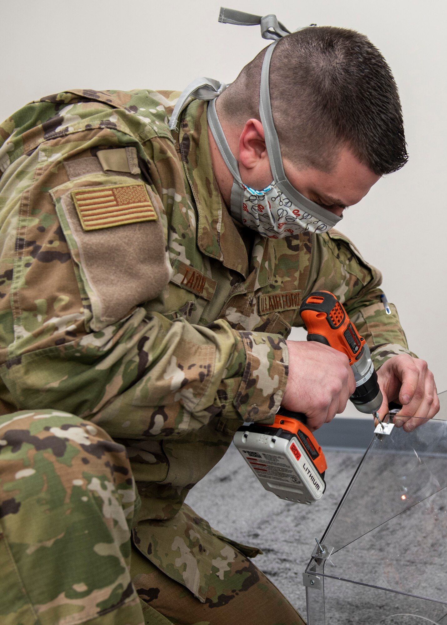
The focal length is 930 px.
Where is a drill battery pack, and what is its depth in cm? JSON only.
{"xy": [285, 457], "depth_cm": 99.4}
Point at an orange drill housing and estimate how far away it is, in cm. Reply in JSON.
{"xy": [331, 324], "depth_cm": 106.1}
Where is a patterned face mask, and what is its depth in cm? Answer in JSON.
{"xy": [281, 192], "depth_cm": 110.7}
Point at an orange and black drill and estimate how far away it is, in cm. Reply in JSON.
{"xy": [288, 429], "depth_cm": 99.3}
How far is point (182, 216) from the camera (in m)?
1.069
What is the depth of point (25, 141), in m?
1.010
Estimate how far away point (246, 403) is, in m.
0.974
